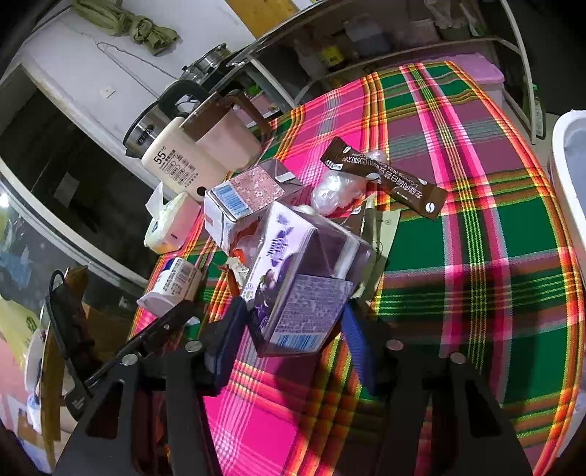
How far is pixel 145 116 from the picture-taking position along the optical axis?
29.4cm

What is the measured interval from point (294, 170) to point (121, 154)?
1303mm

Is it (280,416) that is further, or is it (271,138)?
(271,138)

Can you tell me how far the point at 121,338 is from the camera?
1.00m

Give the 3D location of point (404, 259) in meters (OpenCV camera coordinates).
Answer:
(0.066, 0.008, 0.119)

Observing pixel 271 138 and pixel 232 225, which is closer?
pixel 232 225

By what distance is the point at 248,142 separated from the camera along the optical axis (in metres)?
0.34

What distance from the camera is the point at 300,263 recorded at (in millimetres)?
90

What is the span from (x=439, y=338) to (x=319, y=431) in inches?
3.15

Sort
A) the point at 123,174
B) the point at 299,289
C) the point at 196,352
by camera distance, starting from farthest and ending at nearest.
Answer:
the point at 123,174 > the point at 299,289 > the point at 196,352

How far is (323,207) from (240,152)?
24.1 centimetres

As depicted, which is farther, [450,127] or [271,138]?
[271,138]

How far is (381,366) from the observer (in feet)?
0.22

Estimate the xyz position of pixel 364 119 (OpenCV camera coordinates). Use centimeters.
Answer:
(8.5, -14.6, 22.0)

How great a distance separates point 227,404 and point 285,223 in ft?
0.47

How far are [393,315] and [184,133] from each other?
1.356ft

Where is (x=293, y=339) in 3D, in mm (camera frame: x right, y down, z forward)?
(1, 44, 101)

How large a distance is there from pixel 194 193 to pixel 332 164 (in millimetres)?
334

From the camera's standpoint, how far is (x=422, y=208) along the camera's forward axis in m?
0.12

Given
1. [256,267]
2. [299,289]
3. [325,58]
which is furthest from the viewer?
[325,58]

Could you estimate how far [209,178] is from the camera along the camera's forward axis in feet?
1.29

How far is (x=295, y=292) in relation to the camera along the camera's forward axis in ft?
0.30

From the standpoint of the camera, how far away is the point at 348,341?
98 millimetres
